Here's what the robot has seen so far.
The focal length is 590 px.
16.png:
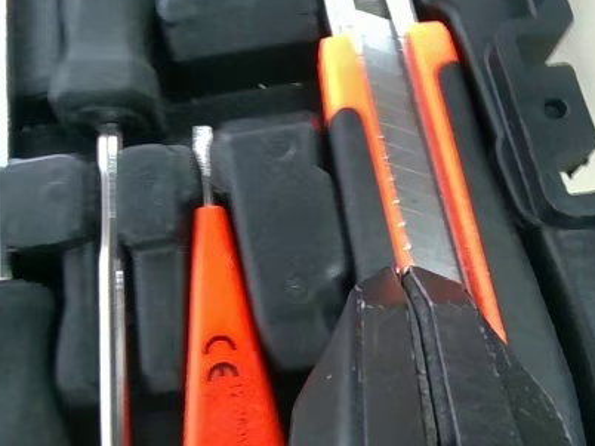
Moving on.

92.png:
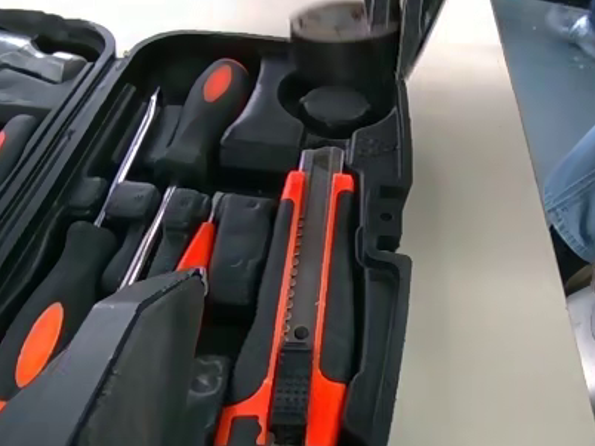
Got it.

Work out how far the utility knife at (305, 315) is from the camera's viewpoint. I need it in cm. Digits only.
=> 19.8
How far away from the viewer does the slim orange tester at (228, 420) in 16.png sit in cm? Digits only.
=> 10.0
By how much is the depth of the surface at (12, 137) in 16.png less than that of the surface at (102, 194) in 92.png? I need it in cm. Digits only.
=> 11.1
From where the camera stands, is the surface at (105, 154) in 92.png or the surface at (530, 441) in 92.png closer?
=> surface at (530, 441) in 92.png
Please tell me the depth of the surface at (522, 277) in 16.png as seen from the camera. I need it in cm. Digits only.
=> 10.2
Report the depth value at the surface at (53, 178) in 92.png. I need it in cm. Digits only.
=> 23.8
